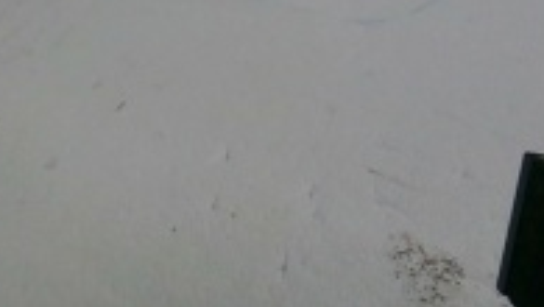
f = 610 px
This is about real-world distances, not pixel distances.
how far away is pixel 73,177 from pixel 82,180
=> 0.3 cm
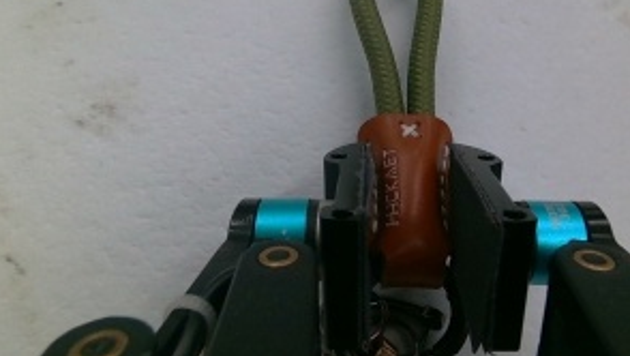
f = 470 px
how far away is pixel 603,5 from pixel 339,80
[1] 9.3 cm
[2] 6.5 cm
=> [1] 9.3 cm
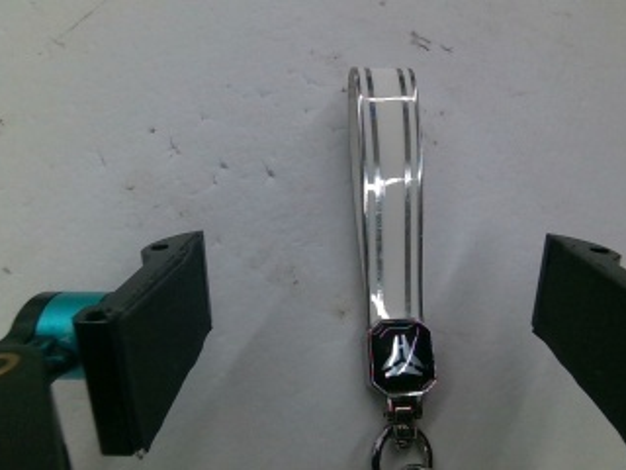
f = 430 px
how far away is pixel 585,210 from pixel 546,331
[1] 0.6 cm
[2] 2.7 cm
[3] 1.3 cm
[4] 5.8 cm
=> [4] 5.8 cm
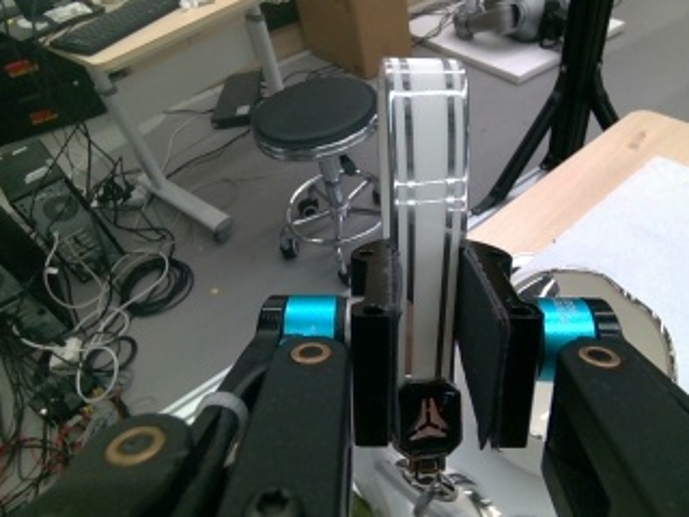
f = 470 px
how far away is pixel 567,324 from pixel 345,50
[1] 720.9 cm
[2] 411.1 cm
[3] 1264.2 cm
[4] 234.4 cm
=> [4] 234.4 cm
